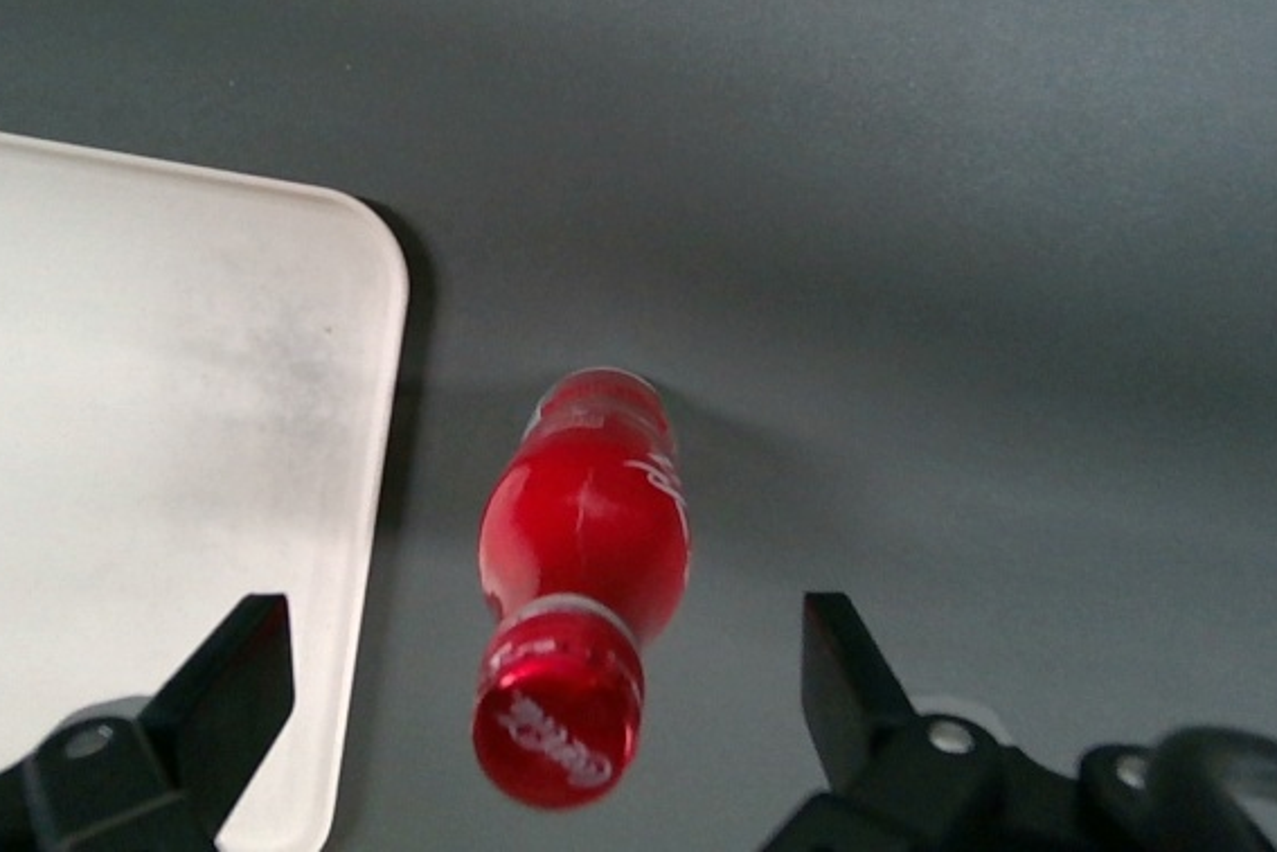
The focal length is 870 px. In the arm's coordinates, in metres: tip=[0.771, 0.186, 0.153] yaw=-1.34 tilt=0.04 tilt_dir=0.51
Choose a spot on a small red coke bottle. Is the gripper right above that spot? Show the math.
Small red coke bottle: at (584, 526)
Spot straight below the gripper: (537, 610)
Error right in the image ≈ 0.008 m
Error up in the image ≈ 0.006 m
Image right, in the arm's axes = (cos(yaw), sin(yaw)) = (cos(-1.34), sin(-1.34)) = (0.229, -0.973)
Image up, in the arm's axes = (-sin(yaw), cos(yaw)) = (0.973, 0.229)
Move = error right * image right + error up * image up = 0.008 * (0.229, -0.973) + 0.006 * (0.973, 0.229) = (0.008, -0.006) m
New position = tip + move = (0.771, 0.186) + (0.008, -0.006) = (0.779, 0.180) m
Distance to move = sqrt(0.008^2 + (-0.006)^2) = 0.010 m
Lined up (within 0.02 m)? 0.010 < 0.02, so yes
